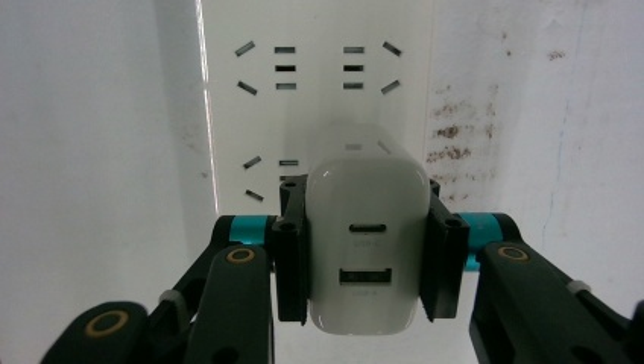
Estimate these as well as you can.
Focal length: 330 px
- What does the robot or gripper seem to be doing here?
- It seems to be plugging a charger into a power strip or unplugging it.
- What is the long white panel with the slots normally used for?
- It is normally used to supply mains power to several plugged-in devices.
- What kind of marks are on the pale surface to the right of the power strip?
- Brownish speckles and smudges
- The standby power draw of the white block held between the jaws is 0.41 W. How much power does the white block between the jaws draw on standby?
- It draws 0.41 W on standby.
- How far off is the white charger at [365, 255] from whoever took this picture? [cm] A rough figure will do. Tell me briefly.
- Close to 9 cm.
